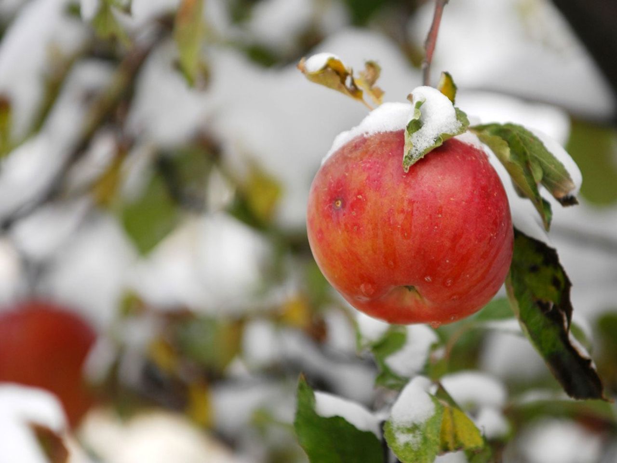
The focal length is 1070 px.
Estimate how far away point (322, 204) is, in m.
0.38
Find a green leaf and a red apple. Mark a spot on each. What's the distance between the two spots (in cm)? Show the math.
Green leaf: at (549, 315), depth: about 39.4 cm
Red apple: at (411, 228), depth: about 36.1 cm
Gap across the image: about 6.3 cm
Depth gap = 39.4 - 36.1 = 3.3 cm
Straight-line distance = sqrt(gap across the image^2 + depth gap^2) = sqrt(6.3^2 + 3.3^2) = 7.1 cm
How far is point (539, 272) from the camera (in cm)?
39.3
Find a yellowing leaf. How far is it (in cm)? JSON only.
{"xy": [342, 76], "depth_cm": 39.3}
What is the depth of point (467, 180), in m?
0.37
